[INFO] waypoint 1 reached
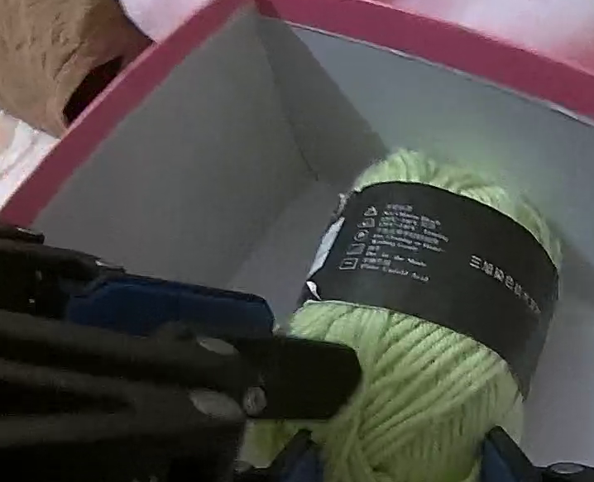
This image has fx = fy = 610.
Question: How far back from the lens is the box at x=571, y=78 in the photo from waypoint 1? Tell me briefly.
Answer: Maybe 14.0 cm.

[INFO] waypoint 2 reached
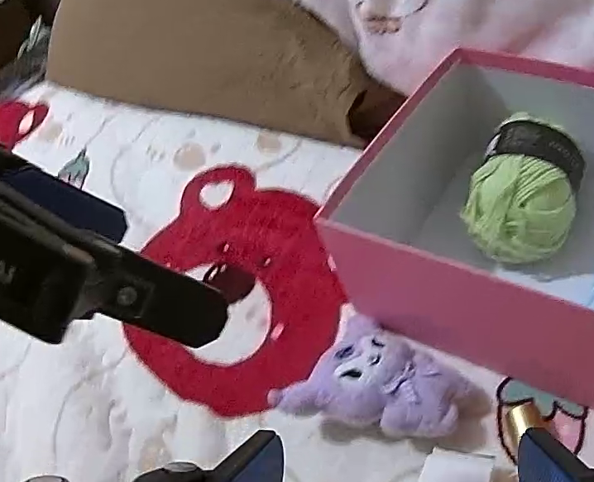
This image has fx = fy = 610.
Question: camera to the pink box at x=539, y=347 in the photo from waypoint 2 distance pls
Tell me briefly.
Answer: 33.1 cm, roughly.

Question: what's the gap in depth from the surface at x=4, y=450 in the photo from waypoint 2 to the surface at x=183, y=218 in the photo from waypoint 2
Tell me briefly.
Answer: Estimated 14.1 cm.

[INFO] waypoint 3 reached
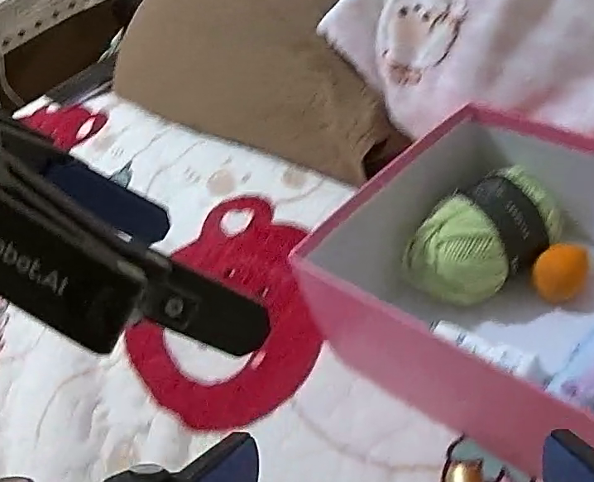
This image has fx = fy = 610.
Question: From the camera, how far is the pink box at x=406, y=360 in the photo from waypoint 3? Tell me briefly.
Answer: 36.2 cm or so.

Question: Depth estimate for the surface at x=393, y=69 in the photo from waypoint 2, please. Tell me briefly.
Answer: It's 52.5 cm away.

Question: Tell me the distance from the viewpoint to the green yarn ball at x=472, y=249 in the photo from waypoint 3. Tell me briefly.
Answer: It's 41.7 cm away.

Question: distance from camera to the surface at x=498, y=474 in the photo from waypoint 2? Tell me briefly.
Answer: 34.1 cm.

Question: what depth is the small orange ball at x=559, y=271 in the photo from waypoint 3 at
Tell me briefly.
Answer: Close to 41.1 cm.

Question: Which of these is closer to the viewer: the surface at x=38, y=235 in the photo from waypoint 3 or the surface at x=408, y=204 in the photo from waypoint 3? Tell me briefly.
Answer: Closer: the surface at x=38, y=235 in the photo from waypoint 3

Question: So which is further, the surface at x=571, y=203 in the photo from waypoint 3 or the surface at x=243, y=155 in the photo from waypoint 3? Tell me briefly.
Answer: The surface at x=243, y=155 in the photo from waypoint 3, I'd say.

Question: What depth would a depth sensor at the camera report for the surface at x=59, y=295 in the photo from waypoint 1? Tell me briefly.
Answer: Roughly 13.6 cm from the viewpoint.

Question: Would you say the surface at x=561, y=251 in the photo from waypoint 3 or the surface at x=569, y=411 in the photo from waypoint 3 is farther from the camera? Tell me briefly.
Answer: The surface at x=561, y=251 in the photo from waypoint 3.

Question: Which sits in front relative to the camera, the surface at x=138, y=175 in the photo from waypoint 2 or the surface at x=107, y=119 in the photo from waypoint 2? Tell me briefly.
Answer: The surface at x=138, y=175 in the photo from waypoint 2.

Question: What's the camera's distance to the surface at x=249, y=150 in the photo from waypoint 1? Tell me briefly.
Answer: Close to 23.1 cm.

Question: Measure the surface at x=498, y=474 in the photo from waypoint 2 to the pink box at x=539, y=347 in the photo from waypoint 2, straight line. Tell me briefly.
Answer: I get 8.4 cm.

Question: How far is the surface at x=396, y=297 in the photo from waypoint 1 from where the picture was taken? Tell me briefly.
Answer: Roughly 15.0 cm.

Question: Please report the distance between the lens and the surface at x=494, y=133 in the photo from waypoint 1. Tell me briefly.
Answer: I'd estimate 17.3 cm.

